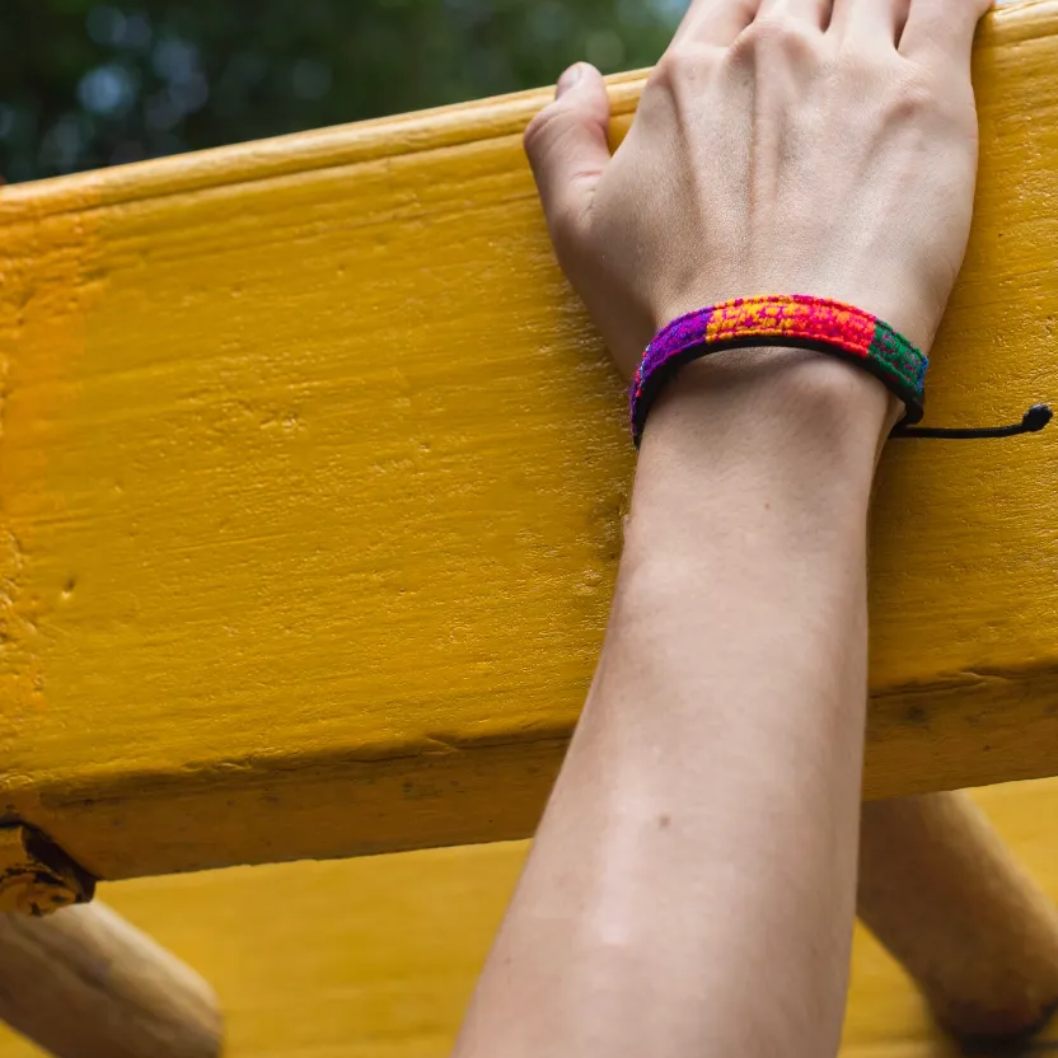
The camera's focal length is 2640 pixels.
Operator: How far is the black cord from me, looking through this camera?
Robot: about 614 mm
Operator: Can you tell how far the spot at pixel <845, 500> is from the camera?
Robot: about 572 mm
Operator: How much distance separates the camera from the colorful woven bracelet located at <782, 333>?
Robot: about 576 mm
